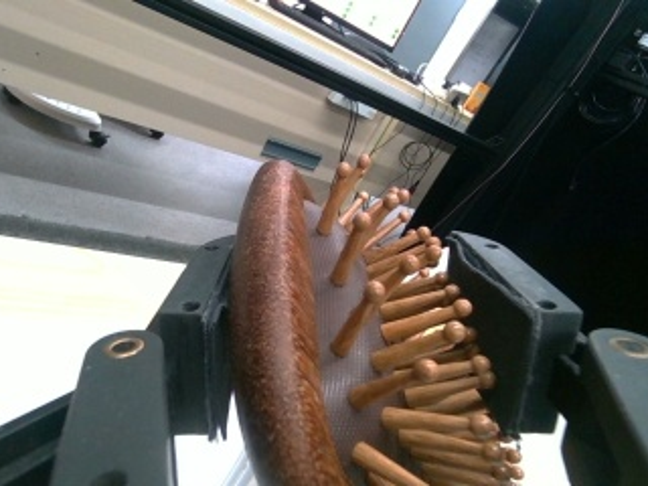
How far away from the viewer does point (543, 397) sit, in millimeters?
Around 80mm.

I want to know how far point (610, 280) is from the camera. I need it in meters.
Around 1.248m.

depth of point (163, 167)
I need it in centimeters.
Around 173.9cm.

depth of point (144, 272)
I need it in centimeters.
Around 32.4cm.

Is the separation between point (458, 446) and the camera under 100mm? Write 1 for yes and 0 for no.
1

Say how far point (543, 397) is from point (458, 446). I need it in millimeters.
Around 18mm.

